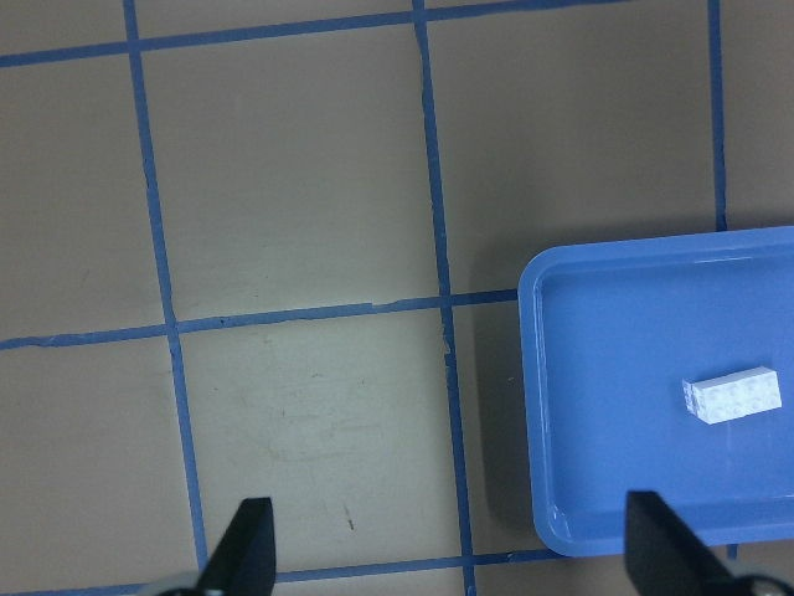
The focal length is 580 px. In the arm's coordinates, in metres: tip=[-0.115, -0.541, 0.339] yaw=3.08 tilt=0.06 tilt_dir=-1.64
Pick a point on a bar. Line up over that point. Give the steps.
Bar: pixel (733, 395)
Where the gripper would land: (417, 344)
Offset right in the picture ~ 0.264 m
Offset up in the picture ~ -0.046 m
Picture right, in the arm's axes = (cos(yaw), sin(yaw)) = (cos(3.08), sin(3.08)) = (-0.998, 0.062)
Picture up, in the arm's axes = (-sin(yaw), cos(yaw)) = (-0.062, -0.998)
Move = offset right * picture right + offset up * picture up = 0.264 * (-0.998, 0.062) + (-0.046) * (-0.062, -0.998) = (-0.261, 0.062) m
Target = tip + move = (-0.115, -0.541) + (-0.261, 0.062) = (-0.376, -0.479) m
Distance to move = sqrt((-0.261)**2 + 0.062**2) = 0.268 m
Already lined up (within 0.02 m)? 0.268 >= 0.02, so no
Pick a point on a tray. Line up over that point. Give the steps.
Tray: pixel (608, 410)
Where the gripper would land: (417, 344)
Offset right in the picture ~ 0.166 m
Offset up in the picture ~ -0.061 m
Picture right, in the arm's axes = (cos(yaw), sin(yaw)) = (cos(3.08), sin(3.08)) = (-0.998, 0.062)
Picture up, in the arm's axes = (-sin(yaw), cos(yaw)) = (-0.062, -0.998)
Move = offset right * picture right + offset up * picture up = 0.166 * (-0.998, 0.062) + (-0.061) * (-0.062, -0.998) = (-0.162, 0.071) m
Target = tip + move = (-0.115, -0.541) + (-0.162, 0.071) = (-0.277, -0.470) m
Distance to move = sqrt((-0.162)**2 + 0.071**2) = 0.177 m
Already lined up (within 0.02 m)? 0.177 >= 0.02, so no
